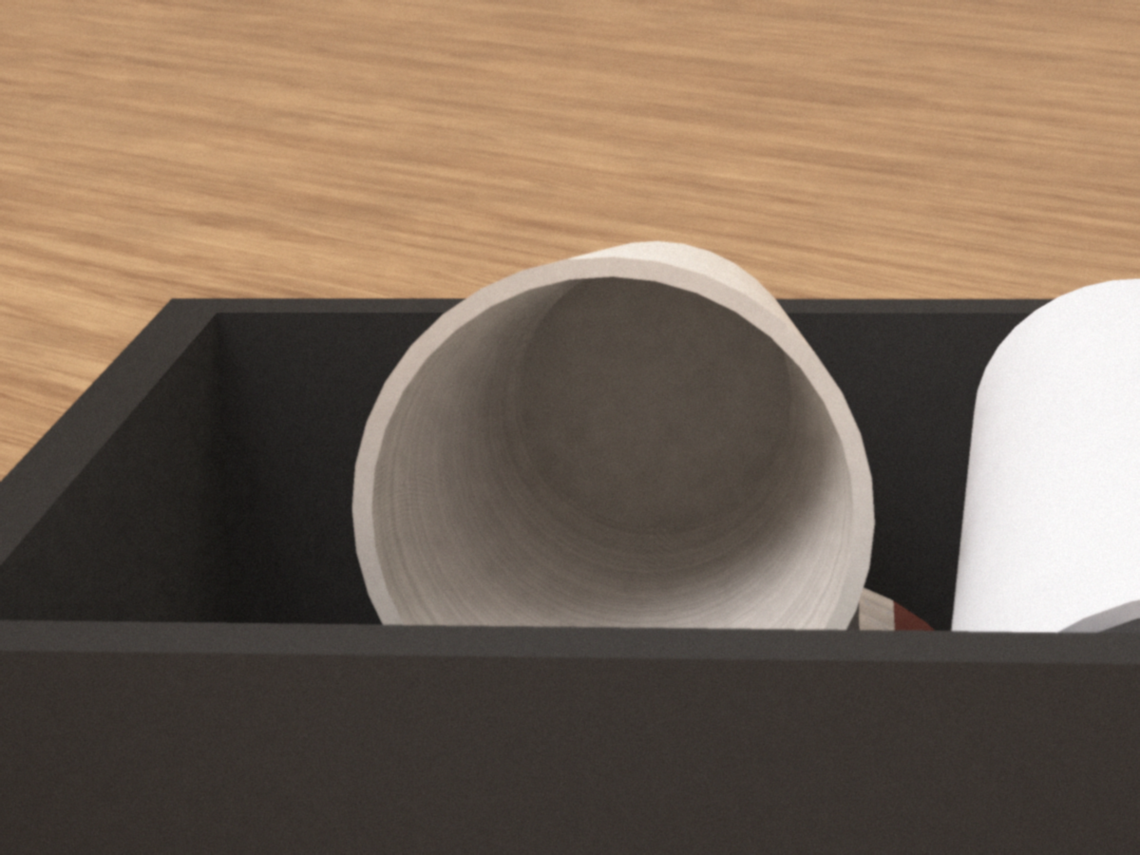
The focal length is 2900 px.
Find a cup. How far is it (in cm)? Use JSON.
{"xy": [615, 458], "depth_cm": 53.0}
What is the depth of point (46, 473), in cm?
46.8
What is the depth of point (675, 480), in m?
0.53
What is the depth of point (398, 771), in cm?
39.0
